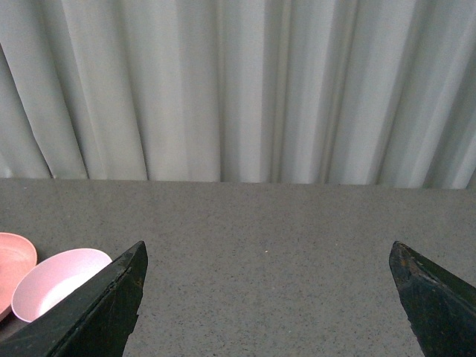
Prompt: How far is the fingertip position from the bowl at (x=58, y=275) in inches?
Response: Roughly 17.3 in.

